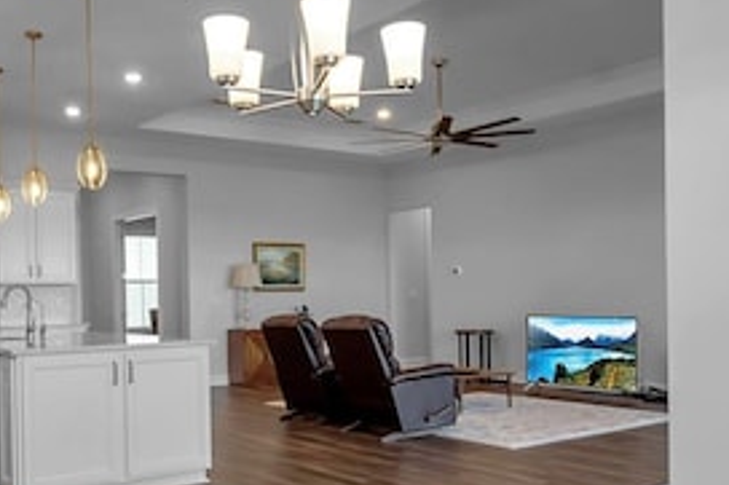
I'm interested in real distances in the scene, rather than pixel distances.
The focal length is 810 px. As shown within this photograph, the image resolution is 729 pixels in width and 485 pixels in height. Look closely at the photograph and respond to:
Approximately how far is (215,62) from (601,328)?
23.2ft

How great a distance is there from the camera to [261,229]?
35.2 feet

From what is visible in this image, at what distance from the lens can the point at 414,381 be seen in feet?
20.7

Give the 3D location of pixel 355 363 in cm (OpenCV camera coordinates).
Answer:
(-9, 96, 632)

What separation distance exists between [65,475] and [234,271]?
6.16 m

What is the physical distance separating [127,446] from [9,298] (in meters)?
4.44

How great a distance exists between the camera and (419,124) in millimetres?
10446

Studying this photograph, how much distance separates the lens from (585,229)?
965 cm

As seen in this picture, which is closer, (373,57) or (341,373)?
(341,373)

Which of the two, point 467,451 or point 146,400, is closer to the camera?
point 146,400

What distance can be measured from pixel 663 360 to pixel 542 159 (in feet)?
9.23

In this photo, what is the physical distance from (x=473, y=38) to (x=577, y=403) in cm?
382

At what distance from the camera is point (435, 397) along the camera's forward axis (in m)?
6.48

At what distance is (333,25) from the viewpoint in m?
2.73

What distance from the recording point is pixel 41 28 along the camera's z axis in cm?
570

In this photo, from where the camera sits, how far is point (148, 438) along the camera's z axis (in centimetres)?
448

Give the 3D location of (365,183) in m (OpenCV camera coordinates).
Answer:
(-0.03, -0.83, 12.03)

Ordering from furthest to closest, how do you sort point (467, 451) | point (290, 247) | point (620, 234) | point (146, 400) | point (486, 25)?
point (290, 247), point (620, 234), point (486, 25), point (467, 451), point (146, 400)

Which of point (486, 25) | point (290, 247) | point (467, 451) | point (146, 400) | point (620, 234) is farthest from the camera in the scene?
point (290, 247)

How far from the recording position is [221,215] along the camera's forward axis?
10.3m

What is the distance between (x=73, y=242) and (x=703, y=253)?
21.9 ft

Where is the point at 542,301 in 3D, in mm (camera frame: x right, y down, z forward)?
(2100, 744, 10004)
